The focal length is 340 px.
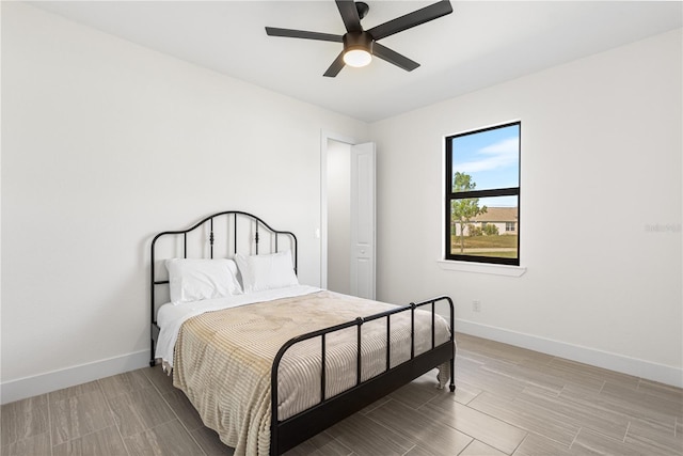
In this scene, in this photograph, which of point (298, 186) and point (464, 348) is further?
point (298, 186)

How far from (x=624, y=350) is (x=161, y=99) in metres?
4.53

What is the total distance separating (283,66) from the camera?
322 centimetres

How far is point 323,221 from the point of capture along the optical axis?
14.4ft

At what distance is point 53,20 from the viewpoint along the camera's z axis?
248 centimetres

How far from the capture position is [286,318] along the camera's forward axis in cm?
236

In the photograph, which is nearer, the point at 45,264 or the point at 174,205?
the point at 45,264

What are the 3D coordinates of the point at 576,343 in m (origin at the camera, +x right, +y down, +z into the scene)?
(2.15, 1.05, 3.09)

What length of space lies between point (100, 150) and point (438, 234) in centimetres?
346

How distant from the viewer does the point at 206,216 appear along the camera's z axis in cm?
329

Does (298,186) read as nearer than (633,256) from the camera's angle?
No

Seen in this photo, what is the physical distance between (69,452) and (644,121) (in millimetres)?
4509

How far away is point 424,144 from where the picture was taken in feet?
14.0

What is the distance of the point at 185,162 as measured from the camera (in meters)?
3.14

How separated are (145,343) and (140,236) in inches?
36.4

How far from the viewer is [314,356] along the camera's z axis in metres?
1.71

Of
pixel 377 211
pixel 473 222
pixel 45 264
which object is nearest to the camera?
pixel 45 264

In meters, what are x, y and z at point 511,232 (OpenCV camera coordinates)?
(1.84, 0.05, 3.65)

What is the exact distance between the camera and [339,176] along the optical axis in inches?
216

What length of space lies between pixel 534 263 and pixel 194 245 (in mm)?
3325

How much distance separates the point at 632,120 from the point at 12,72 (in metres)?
4.68

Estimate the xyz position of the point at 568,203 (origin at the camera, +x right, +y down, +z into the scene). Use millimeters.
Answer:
(2104, -228, 3139)

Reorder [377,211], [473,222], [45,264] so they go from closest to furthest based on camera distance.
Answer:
[45,264]
[473,222]
[377,211]
